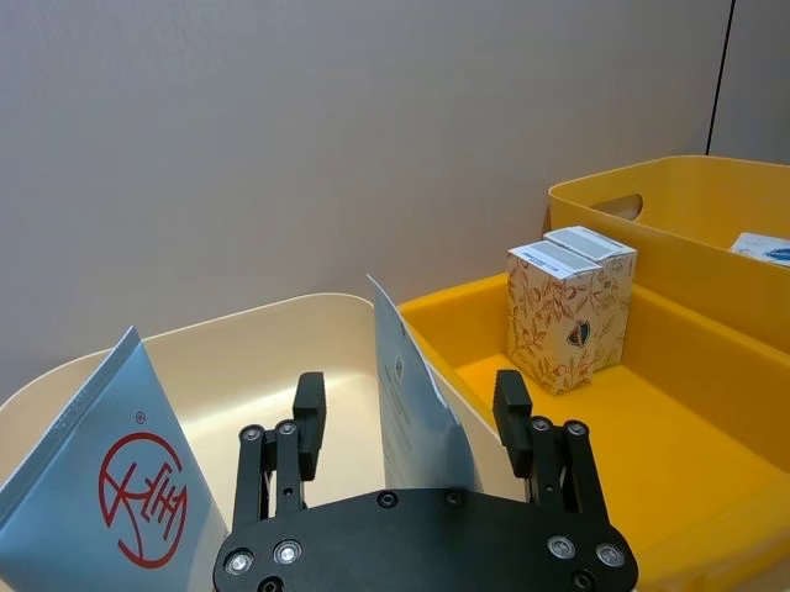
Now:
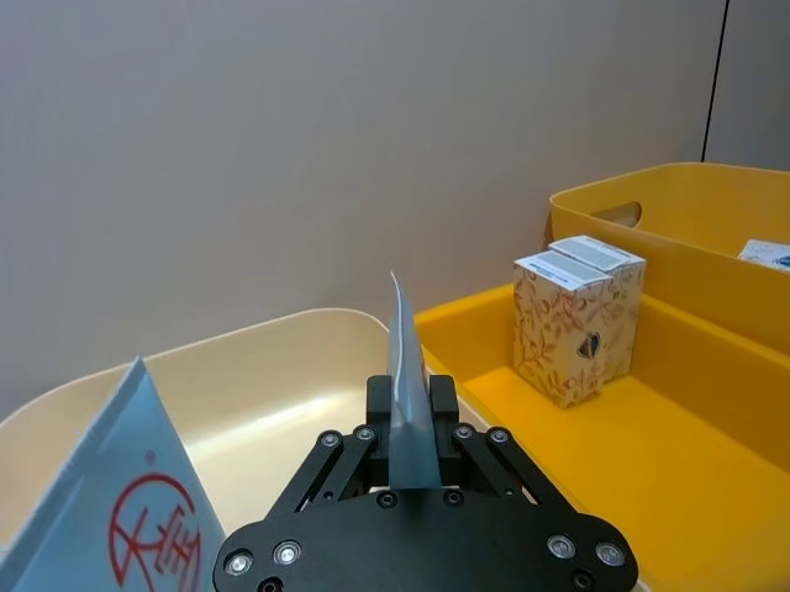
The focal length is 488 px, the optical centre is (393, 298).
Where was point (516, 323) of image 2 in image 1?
[510, 311]
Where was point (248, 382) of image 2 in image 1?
[248, 363]
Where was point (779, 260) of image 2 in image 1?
[770, 253]
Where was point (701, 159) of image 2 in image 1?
[706, 152]
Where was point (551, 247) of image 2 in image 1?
[545, 237]
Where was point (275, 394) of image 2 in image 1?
[275, 374]
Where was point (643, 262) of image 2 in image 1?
[634, 252]
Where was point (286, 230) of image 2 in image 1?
[287, 215]
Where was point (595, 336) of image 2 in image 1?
[585, 324]
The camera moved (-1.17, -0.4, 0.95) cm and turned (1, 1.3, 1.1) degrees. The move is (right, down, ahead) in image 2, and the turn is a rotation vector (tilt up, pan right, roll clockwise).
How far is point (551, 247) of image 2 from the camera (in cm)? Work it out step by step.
In image 1: (545, 237)
Lens distortion: small
With the camera's turn undone = (545, 237) rotated by (-1, -1.3, -1.1) degrees = (532, 243)
Shift in x = 532 - 551 = -19 px
Pixels from centre = 532 - 393 = 139 px
Depth = (focal length * move right - pixels from centre * move ahead) / shift = (488 * (-1.17) - 139 * 0.95) / (-19) = (-570.96 - 132.05) / (-19) = -703.01 / (-19) = 37.0 cm
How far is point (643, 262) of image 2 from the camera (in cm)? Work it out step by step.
In image 1: (634, 252)
Lens distortion: small
With the camera's turn undone = (634, 252) rotated by (-1, -1.3, -1.1) degrees = (619, 257)
Shift in x = 619 - 643 = -24 px
Pixels from centre = 619 - 393 = 226 px
Depth = (focal length * move right - pixels from centre * move ahead) / shift = (488 * (-1.17) - 226 * 0.95) / (-24) = (-570.96 - 214.7) / (-24) = -785.66 / (-24) = 32.7 cm
